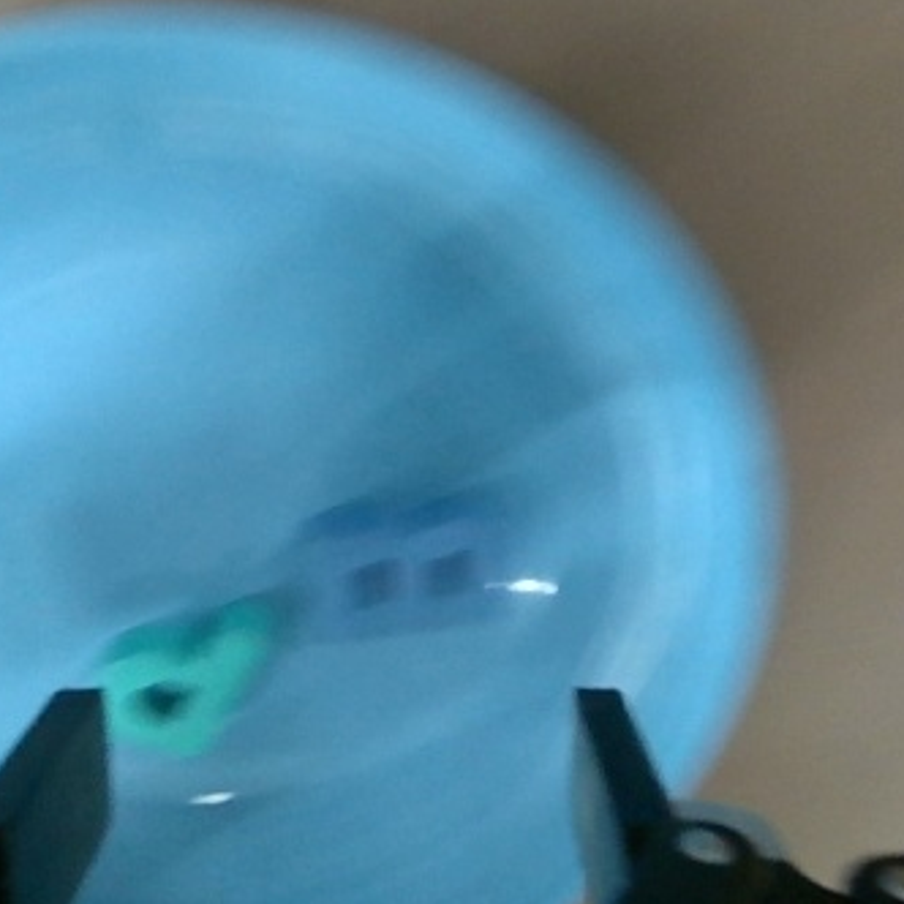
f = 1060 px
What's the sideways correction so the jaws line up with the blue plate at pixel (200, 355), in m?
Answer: About 0.024 m to the left, I think.
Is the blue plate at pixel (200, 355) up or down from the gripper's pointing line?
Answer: It's up.
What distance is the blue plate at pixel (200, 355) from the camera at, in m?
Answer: It's 0.178 m away.
